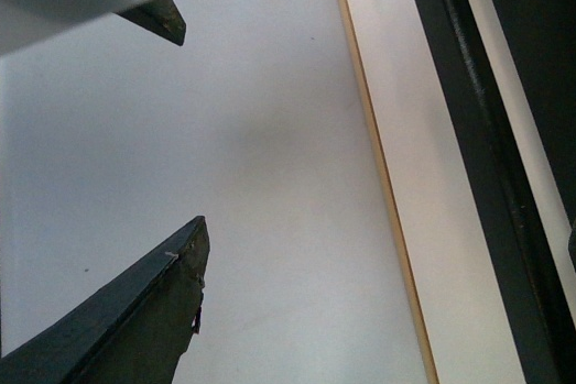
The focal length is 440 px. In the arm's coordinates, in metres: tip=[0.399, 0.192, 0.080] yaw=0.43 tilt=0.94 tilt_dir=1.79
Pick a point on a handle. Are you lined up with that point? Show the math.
Handle: pixel (476, 134)
Where the gripper would land if lowered vertically: (281, 270)
Error right in the picture ≈ 0.016 m
Error up in the picture ≈ 0.018 m
Picture right, in the arm's axes = (cos(yaw), sin(yaw)) = (cos(0.43), sin(0.43)) = (0.909, 0.417)
Picture up, in the arm's axes = (-sin(yaw), cos(yaw)) = (-0.417, 0.909)
Move = error right × picture right + error up × picture up = 0.016 × (0.909, 0.417) + 0.018 × (-0.417, 0.909) = (0.007, 0.023) m
Goal = tip + move = (0.399, 0.192) + (0.007, 0.023) = (0.406, 0.215) m
Length of the move = √(0.007² + 0.023²) = 0.024 m
Lined up (within 0.02 m)? 0.024 ≥ 0.02, so no
